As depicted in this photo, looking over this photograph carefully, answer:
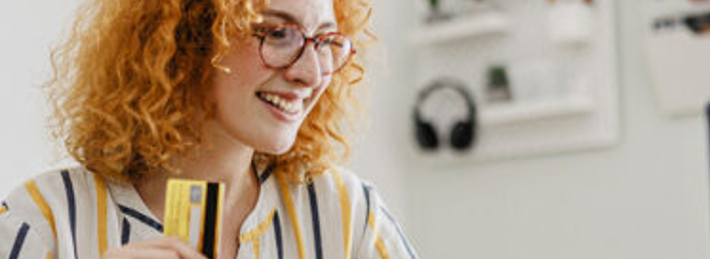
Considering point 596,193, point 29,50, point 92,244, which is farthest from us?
point 596,193

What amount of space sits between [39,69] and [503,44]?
117 cm

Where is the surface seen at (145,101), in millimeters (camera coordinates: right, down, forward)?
(-235, -31, 1337)

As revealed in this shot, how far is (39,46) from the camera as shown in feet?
7.64

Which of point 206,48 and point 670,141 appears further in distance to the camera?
point 670,141

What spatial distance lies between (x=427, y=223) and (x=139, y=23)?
180cm

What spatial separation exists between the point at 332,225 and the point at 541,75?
60.0 inches

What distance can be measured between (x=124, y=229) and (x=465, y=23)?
1.74 m

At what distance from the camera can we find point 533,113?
2806 mm

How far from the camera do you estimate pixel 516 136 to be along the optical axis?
2902 mm

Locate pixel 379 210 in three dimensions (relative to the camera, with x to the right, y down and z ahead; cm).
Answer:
(3, 10, 149)

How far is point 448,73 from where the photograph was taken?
3049 mm

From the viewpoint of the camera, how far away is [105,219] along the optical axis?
4.27 feet

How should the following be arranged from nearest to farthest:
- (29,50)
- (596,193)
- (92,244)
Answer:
1. (92,244)
2. (29,50)
3. (596,193)

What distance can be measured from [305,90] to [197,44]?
0.14m

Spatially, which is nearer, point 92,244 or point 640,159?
point 92,244

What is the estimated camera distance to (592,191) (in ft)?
8.98

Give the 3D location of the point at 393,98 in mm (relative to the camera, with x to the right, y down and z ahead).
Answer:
(101, -83, 3160)

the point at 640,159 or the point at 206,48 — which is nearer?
the point at 206,48

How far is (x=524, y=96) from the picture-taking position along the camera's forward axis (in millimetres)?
2889

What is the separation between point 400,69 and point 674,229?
0.91 meters

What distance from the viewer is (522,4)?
2.92 metres

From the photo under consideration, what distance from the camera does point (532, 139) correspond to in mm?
2871
